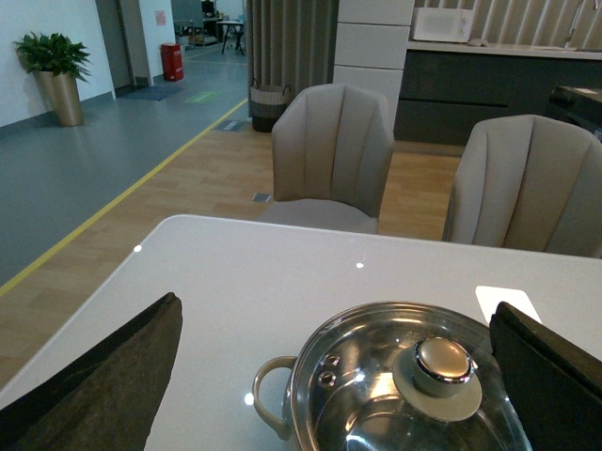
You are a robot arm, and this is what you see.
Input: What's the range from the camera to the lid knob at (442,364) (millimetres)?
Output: About 280 millimetres.
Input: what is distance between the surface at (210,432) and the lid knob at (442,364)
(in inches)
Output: Close to 11.4 inches.
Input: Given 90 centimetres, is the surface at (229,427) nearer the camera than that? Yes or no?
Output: Yes.
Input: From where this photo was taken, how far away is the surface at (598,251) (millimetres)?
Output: Depth: 1062 millimetres.
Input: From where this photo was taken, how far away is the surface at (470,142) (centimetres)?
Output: The surface at (470,142) sits about 108.1 centimetres away.
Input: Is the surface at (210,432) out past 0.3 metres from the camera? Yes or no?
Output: Yes.
